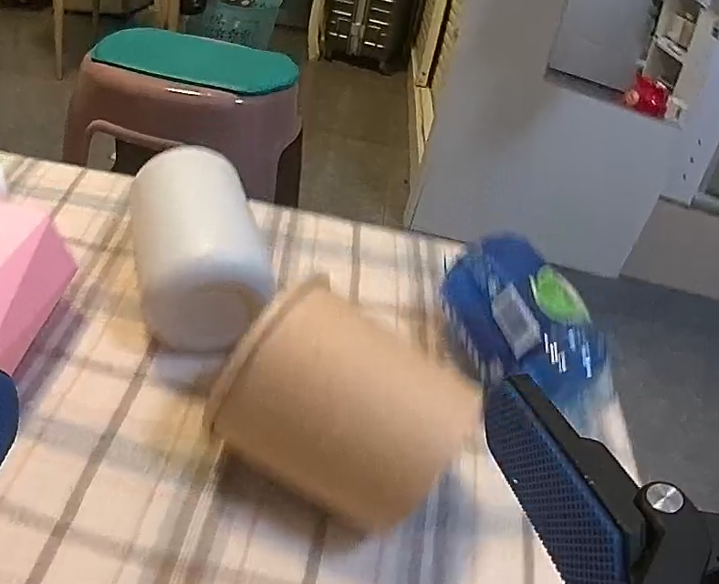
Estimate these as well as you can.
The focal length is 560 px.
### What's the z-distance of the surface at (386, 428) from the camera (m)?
0.199 m

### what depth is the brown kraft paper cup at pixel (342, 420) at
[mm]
199 mm

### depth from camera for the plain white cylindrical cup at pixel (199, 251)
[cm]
25.6 cm

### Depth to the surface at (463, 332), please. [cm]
31.2 cm

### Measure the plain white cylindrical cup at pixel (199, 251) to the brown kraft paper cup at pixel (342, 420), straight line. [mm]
111 mm

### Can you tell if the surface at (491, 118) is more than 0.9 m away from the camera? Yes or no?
yes

